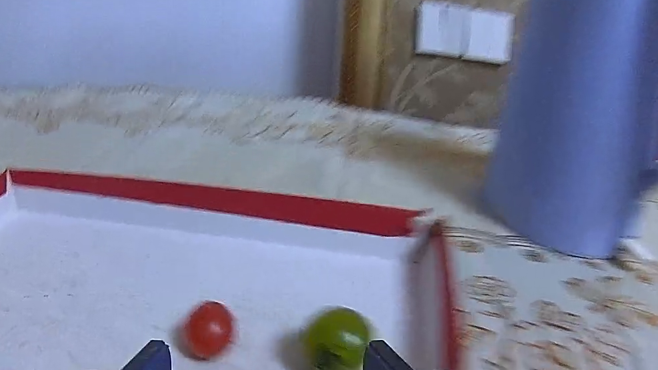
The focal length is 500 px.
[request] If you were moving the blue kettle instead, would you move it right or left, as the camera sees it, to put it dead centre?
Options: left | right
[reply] left
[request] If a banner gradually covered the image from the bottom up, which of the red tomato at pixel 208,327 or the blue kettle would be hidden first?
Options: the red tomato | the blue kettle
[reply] the red tomato
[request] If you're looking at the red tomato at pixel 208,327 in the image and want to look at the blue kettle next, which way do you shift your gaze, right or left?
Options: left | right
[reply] right
